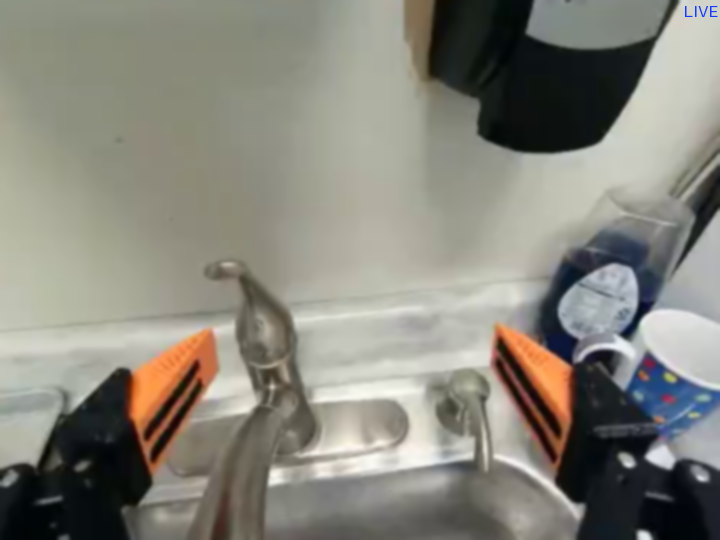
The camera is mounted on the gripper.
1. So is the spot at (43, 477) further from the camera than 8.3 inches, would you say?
no
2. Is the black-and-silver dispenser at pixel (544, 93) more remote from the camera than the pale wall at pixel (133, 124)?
no
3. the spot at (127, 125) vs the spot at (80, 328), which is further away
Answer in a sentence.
I think the spot at (80, 328).
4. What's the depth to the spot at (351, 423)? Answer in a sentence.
Its depth is about 16 inches.
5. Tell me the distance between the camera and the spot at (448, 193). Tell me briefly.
Estimated at 13 inches.
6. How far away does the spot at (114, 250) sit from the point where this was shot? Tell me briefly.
13 inches from the camera.
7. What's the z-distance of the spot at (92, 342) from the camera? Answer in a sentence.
Its depth is about 15 inches.
